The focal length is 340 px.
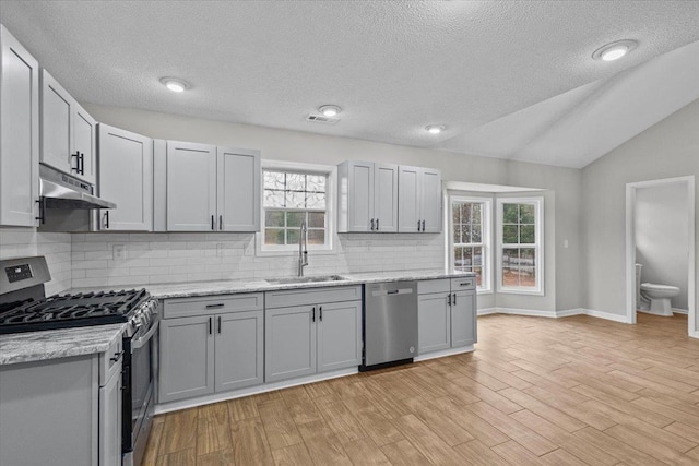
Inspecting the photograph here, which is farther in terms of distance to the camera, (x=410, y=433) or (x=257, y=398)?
(x=257, y=398)

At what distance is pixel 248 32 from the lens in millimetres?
2072

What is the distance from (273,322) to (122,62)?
2.27 metres

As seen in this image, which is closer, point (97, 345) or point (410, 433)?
point (97, 345)

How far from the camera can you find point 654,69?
149 inches

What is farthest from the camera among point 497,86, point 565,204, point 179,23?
point 565,204

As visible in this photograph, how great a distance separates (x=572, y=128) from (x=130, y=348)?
564 centimetres

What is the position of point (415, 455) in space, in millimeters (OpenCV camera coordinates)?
(411, 1385, 2133)

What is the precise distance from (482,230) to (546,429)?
3.84 meters

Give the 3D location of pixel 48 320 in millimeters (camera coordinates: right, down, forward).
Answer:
(-1490, 433, 1698)

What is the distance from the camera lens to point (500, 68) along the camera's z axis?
252 cm

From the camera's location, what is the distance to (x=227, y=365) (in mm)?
2824

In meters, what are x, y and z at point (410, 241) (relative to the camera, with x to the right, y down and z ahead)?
(0.80, 0.12, 4.54)

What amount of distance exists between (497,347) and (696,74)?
3.89 m

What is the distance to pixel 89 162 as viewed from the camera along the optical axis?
2.45 m

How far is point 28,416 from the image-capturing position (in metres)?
1.42

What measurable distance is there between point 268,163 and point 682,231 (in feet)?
22.8

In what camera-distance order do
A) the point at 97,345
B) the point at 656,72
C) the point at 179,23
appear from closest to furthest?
the point at 97,345
the point at 179,23
the point at 656,72

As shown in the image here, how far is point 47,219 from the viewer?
230 cm

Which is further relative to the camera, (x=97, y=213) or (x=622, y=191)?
(x=622, y=191)

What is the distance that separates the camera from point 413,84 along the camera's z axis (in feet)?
9.17

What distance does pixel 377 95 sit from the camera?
299cm

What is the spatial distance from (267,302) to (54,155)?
1759mm
